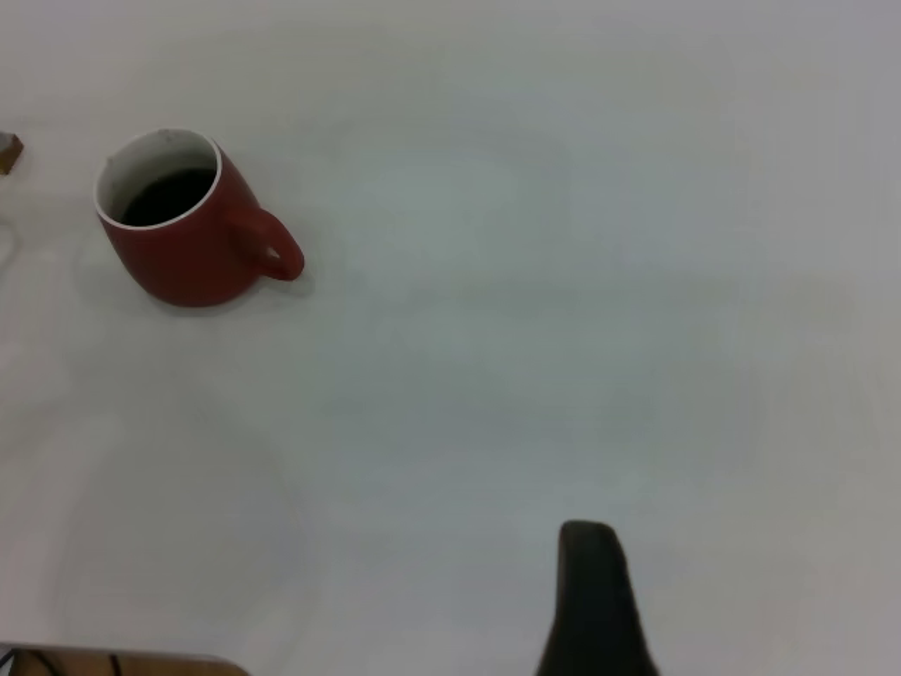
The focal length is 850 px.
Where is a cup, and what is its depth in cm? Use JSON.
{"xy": [176, 254], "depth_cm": 51.2}
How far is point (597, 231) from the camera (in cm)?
56.9
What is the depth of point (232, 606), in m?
0.470
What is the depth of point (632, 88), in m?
0.626
